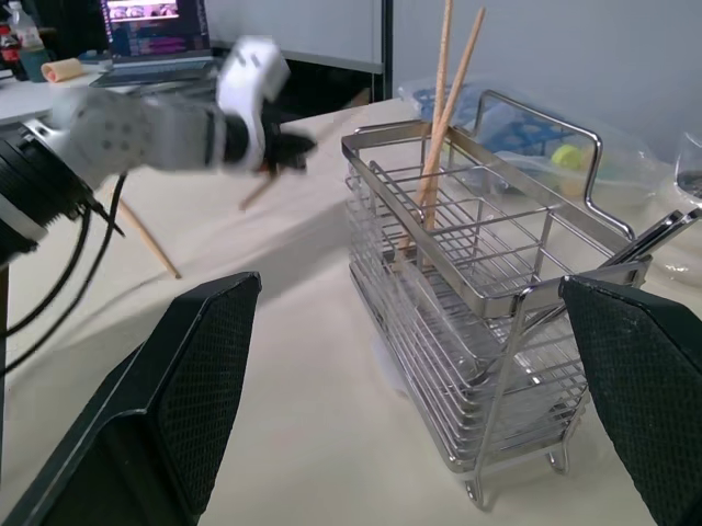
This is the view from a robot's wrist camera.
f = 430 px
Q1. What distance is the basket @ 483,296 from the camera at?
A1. 17.6 centimeters

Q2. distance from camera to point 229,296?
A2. 8.2 centimeters

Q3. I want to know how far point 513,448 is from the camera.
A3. 24.9 centimeters

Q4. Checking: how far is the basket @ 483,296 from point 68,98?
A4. 27.2 centimeters

